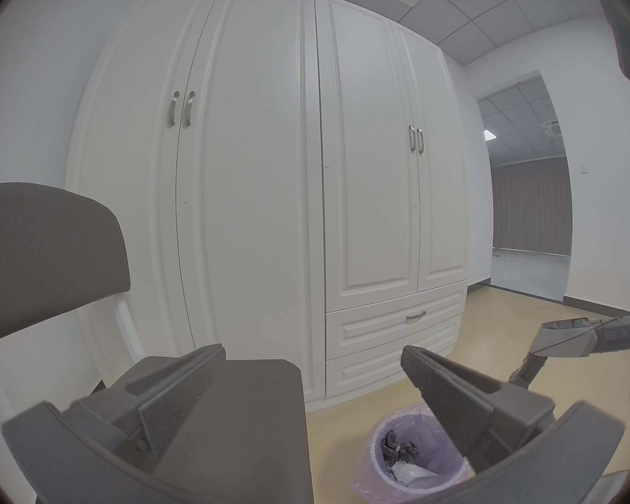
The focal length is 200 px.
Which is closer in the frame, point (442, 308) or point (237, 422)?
point (237, 422)

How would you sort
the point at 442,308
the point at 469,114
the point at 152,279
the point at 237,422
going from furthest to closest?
the point at 469,114 > the point at 442,308 > the point at 152,279 > the point at 237,422

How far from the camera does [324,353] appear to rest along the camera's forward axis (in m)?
0.611

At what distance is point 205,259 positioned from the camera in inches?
18.33

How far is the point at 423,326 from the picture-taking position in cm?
76.2

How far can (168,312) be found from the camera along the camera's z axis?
1.455 ft

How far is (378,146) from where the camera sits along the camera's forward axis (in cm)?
59.7

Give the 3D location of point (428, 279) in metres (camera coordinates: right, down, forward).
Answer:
(0.472, 0.114, 0.738)

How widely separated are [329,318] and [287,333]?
140 millimetres

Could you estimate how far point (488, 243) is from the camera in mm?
1897

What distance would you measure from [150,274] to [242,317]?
0.912 feet

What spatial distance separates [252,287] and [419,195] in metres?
0.673

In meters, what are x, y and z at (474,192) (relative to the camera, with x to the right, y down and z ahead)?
(1.758, -0.652, 1.721)

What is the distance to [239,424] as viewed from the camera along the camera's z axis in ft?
0.682

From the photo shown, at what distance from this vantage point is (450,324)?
0.842m

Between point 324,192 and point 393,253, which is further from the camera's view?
point 393,253

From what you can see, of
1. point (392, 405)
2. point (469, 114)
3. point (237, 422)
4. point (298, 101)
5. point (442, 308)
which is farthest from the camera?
point (469, 114)

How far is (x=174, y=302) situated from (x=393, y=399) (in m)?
0.898

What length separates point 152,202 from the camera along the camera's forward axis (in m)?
0.401

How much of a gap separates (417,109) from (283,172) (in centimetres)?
65.1

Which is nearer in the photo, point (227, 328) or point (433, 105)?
point (227, 328)

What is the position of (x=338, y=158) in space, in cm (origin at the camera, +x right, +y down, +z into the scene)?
(7.3, -28.3, 55.4)

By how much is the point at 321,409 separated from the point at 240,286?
604 millimetres
